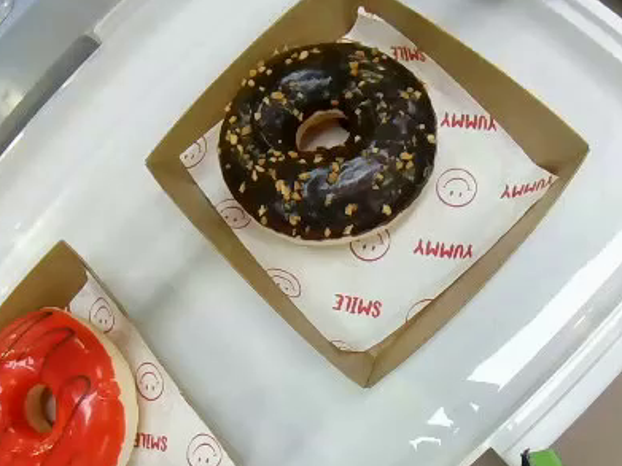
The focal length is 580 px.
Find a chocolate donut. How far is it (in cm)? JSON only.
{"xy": [326, 193], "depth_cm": 23.0}
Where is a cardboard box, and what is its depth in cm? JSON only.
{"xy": [326, 13], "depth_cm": 25.9}
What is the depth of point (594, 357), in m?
0.22
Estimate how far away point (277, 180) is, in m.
0.23
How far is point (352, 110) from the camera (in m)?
0.24
